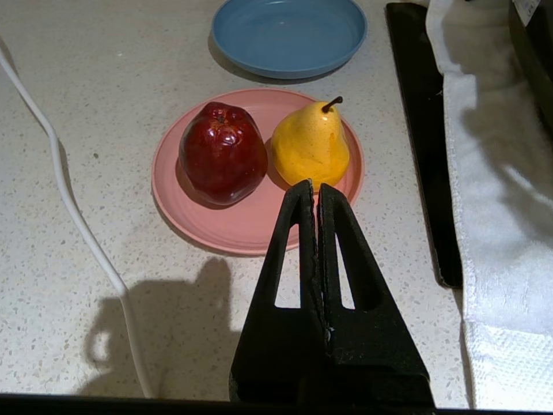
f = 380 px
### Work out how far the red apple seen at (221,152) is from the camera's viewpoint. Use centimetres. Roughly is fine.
Close to 26 cm.

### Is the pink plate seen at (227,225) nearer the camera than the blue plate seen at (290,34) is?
yes

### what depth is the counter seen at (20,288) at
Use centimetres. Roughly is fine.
27 cm.

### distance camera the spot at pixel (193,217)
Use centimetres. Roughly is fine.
Close to 30 cm.

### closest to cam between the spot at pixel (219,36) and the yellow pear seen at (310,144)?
the yellow pear seen at (310,144)

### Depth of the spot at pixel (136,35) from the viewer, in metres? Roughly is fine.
Estimated at 0.46 m.

